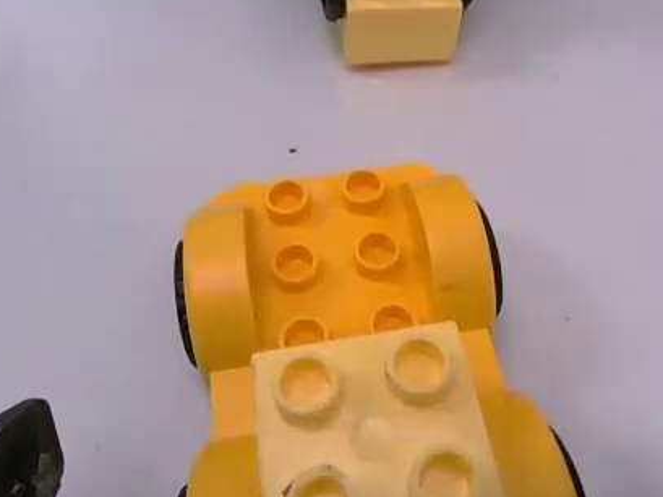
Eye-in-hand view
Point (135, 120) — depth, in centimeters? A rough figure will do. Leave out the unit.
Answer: 18
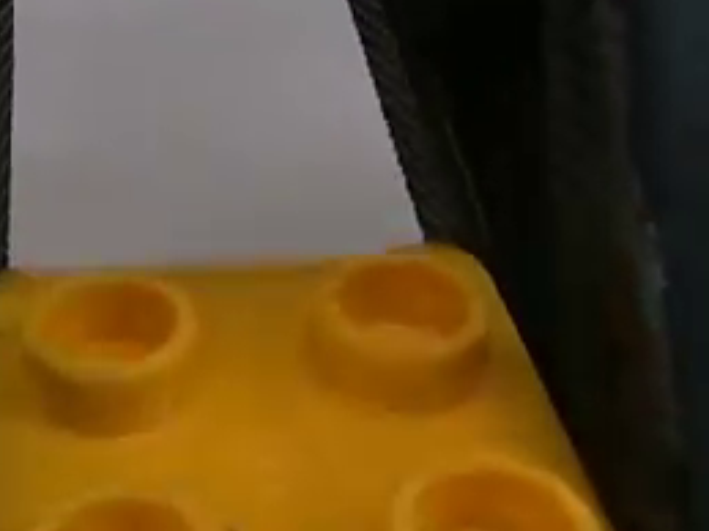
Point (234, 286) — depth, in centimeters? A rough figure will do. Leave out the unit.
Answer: 7
